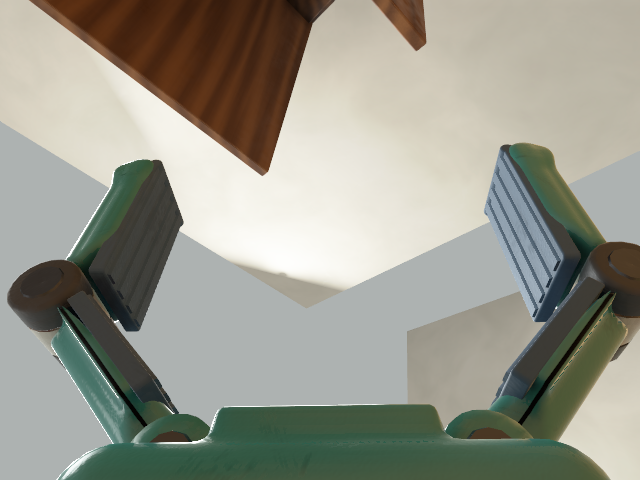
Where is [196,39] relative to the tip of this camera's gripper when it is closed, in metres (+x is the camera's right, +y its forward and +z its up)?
(-0.214, 0.621, 0.326)

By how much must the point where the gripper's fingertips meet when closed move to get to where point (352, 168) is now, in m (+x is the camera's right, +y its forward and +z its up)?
(0.117, 1.503, 0.248)

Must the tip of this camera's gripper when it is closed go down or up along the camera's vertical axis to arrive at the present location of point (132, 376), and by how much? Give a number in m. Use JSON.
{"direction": "down", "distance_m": 0.041}

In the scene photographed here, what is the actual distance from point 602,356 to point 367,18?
1315mm

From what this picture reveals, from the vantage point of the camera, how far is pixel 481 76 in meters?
1.317

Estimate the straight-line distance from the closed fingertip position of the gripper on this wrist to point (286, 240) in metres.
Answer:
1.867

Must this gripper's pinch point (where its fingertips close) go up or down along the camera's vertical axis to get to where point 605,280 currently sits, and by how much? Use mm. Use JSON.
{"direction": "down", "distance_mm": 25}

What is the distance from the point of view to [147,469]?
5.4 centimetres

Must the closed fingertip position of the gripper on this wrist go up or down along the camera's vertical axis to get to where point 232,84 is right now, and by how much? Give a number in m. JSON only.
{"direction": "up", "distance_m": 0.255}

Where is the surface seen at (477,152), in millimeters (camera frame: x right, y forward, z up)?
(541, 1520, 301)

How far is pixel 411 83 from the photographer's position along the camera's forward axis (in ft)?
4.462

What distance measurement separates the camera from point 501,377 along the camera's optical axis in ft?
7.639

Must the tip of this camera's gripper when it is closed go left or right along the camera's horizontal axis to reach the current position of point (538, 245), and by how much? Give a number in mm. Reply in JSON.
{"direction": "right", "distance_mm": 49}

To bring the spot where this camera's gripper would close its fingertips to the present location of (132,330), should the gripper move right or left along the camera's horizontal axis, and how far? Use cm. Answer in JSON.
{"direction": "left", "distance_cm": 5.1}

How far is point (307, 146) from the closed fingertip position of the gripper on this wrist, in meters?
1.487

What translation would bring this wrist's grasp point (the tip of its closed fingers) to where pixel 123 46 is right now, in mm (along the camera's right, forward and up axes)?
(-283, 496, 259)

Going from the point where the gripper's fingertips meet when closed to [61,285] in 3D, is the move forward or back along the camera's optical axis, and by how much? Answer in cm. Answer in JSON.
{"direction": "back", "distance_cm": 4.2}

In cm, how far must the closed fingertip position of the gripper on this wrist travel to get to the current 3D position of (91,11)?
65.2

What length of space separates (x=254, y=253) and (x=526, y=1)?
1.442 metres

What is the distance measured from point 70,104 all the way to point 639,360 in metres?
2.498
